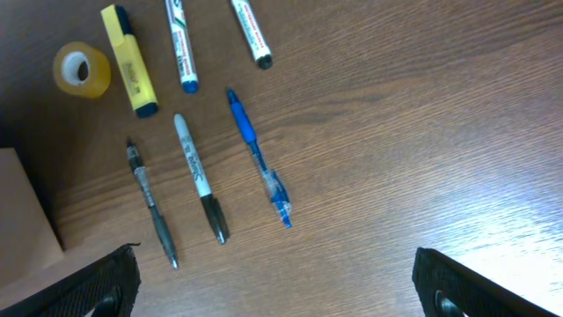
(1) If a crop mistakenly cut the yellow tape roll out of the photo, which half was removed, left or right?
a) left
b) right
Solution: a)
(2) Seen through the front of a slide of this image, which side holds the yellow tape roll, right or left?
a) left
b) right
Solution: a)
